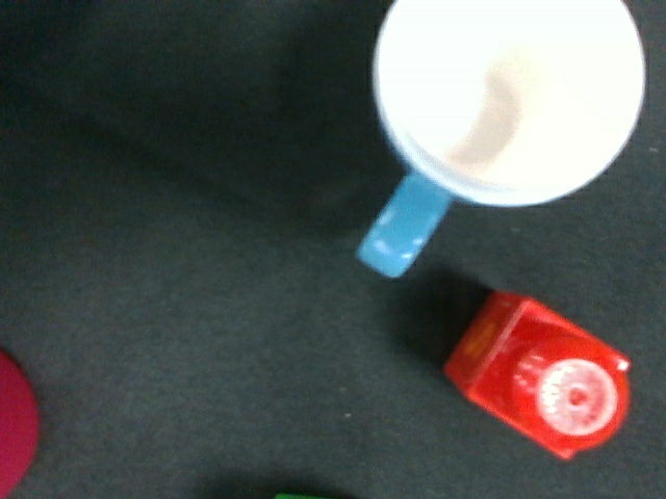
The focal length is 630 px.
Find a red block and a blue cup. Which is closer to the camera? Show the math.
Red block: pixel (541, 374), depth ≈ 15.0 cm
Blue cup: pixel (510, 94), depth ≈ 19.5 cm
Depths: 15.0 < 19.5
Closer to the camera: red block
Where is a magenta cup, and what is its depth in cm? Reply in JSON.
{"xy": [13, 426], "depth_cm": 18.9}
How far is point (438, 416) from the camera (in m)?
0.205
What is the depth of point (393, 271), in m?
0.161
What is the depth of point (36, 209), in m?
0.207
